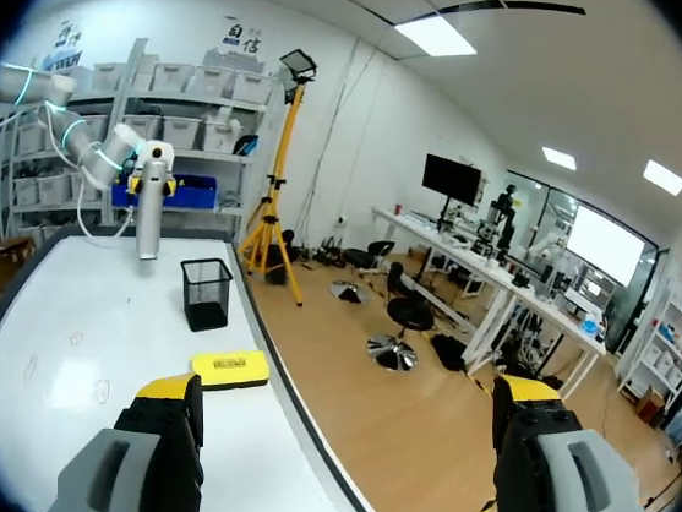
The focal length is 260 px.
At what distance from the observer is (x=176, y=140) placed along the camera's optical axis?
142.5 cm

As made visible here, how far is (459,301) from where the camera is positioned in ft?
9.417

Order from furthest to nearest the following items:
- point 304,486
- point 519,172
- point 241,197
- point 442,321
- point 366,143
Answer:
point 519,172, point 366,143, point 442,321, point 241,197, point 304,486

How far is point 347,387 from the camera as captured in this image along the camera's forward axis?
4.284 ft

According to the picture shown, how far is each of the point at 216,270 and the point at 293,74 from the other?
174.1 centimetres

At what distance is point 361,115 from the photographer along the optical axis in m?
2.662

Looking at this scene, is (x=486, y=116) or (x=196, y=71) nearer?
(x=196, y=71)

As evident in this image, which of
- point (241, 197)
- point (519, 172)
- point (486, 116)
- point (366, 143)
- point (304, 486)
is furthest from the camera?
point (519, 172)

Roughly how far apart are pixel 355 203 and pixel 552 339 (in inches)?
119.82

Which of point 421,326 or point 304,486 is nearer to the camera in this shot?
point 304,486

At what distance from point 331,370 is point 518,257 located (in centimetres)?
259.3

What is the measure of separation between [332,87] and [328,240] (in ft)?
5.935

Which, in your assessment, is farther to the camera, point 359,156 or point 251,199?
point 359,156

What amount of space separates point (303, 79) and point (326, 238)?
1.944m

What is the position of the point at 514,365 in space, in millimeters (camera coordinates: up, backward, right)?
(-929, -1708, 1498)

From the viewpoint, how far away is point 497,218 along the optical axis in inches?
118.97

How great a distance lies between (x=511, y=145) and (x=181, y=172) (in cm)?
522.9

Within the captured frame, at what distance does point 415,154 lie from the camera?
3.303 m

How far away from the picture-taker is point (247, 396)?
0.296m

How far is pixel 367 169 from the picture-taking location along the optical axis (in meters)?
3.019

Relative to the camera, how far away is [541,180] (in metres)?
4.076

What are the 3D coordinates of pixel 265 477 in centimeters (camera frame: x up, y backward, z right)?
(-23.8, -19.5, -8.6)

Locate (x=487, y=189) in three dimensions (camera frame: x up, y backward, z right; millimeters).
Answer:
(1416, -4602, 3019)
